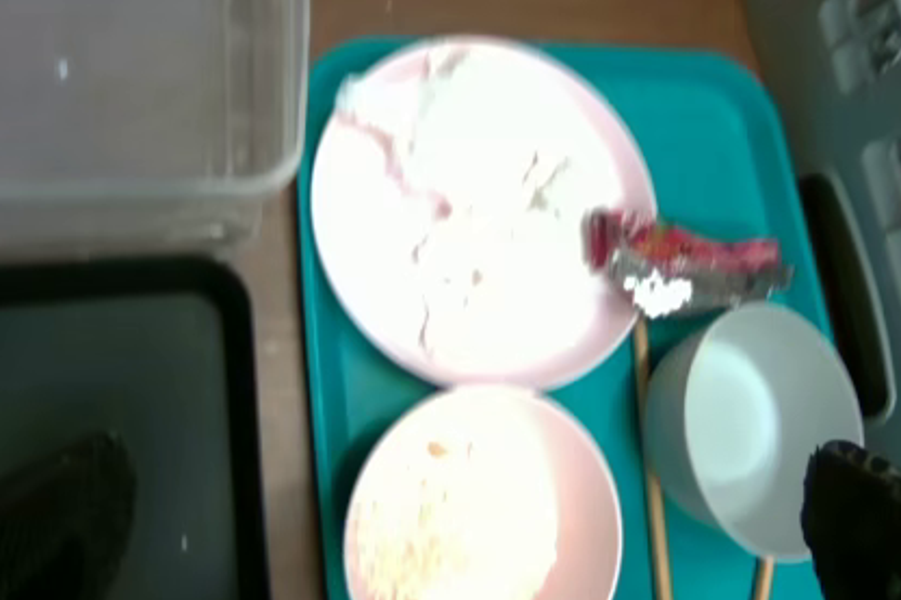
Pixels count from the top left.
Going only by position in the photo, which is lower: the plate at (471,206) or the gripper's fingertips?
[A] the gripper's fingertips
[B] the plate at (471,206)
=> A
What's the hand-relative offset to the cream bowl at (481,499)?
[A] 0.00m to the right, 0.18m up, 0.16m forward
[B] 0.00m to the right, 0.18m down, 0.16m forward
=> B
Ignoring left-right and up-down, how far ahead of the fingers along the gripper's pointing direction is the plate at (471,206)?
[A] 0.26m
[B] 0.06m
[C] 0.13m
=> A
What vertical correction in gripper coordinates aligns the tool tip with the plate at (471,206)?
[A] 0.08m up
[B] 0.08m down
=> B
